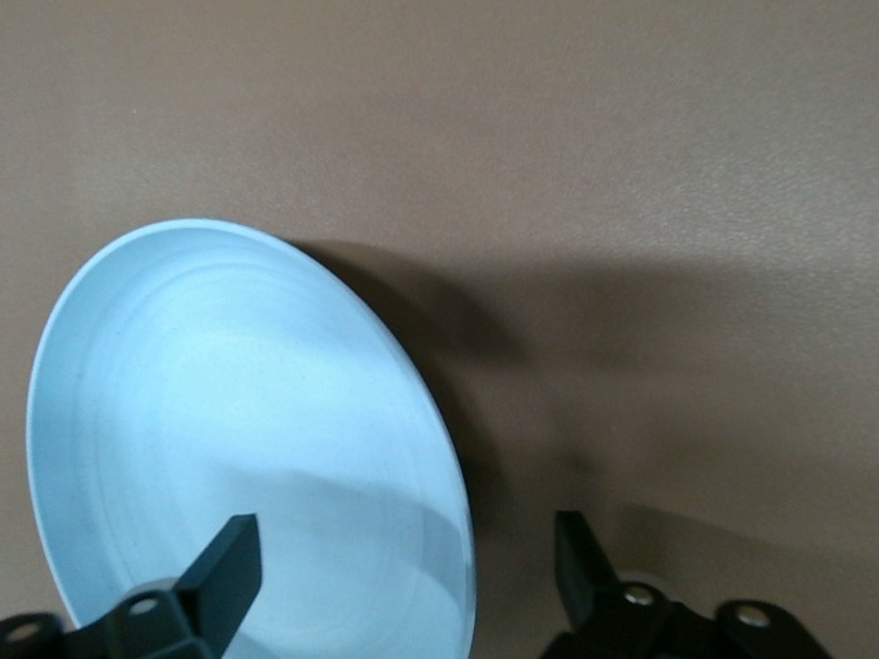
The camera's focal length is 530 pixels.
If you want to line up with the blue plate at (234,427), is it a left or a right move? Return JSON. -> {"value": "left"}
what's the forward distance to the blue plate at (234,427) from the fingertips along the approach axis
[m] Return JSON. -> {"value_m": 0.043}
